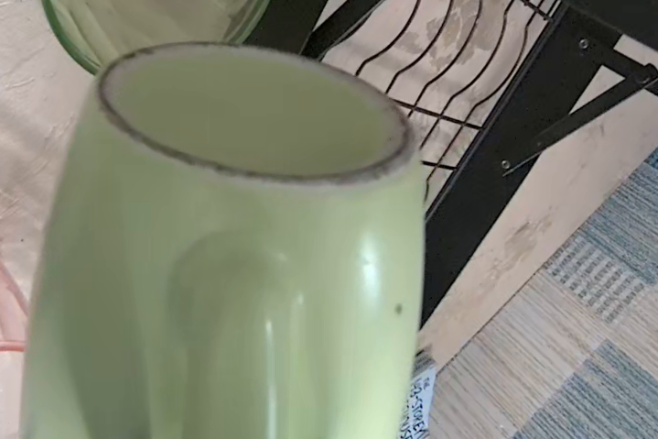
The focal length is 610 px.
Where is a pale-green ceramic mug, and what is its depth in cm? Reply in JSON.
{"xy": [246, 323], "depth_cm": 8.6}
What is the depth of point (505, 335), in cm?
84.7
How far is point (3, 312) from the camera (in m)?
0.333
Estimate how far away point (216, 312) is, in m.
0.086
